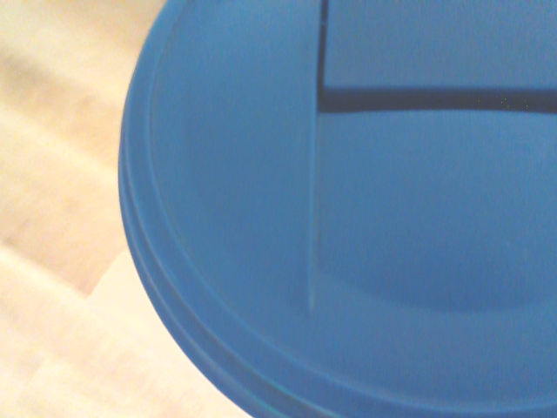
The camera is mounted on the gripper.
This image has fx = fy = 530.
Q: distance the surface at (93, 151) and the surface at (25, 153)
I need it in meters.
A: approx. 0.053 m
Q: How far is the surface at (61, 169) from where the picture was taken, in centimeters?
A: approx. 42.2 cm
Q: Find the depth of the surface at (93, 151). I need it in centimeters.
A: approx. 42.5 cm
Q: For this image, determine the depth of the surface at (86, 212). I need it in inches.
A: approx. 16.3 in
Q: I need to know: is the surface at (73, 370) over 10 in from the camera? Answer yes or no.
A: yes
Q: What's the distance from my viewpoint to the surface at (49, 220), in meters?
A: approx. 0.411 m
